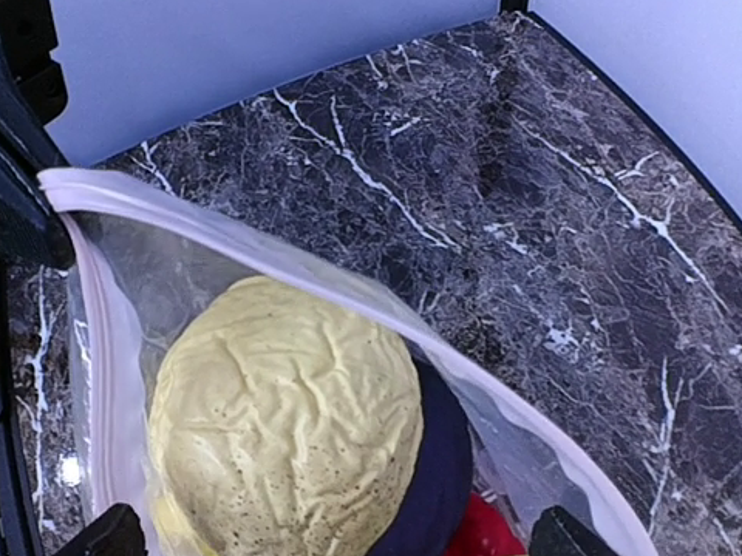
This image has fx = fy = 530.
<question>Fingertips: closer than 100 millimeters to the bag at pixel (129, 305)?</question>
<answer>Yes.</answer>
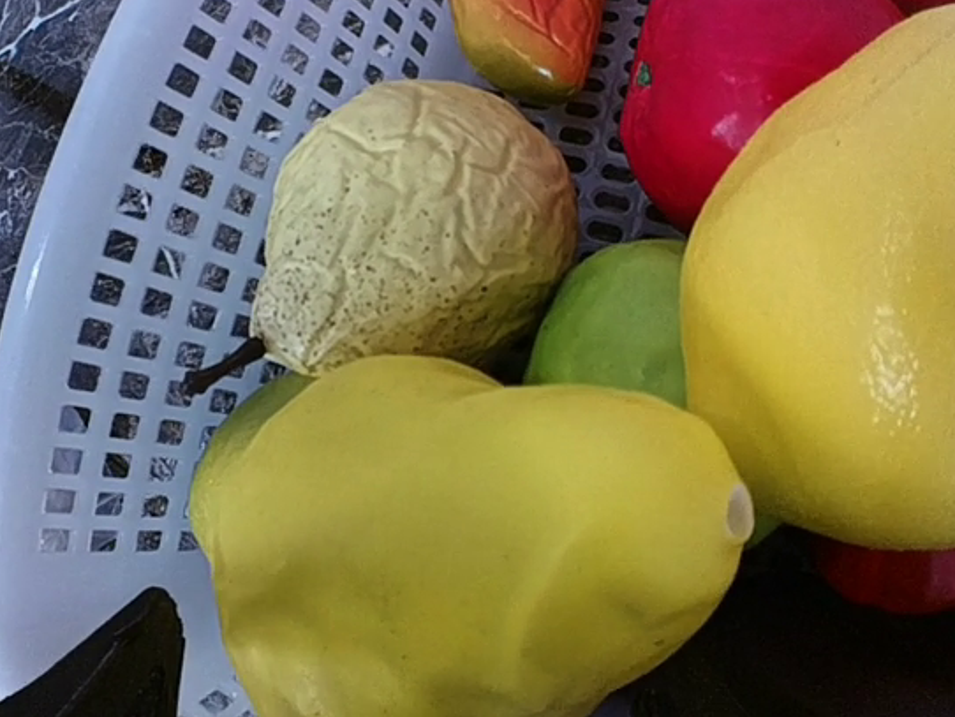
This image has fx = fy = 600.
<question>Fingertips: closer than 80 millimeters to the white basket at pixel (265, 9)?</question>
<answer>No.</answer>
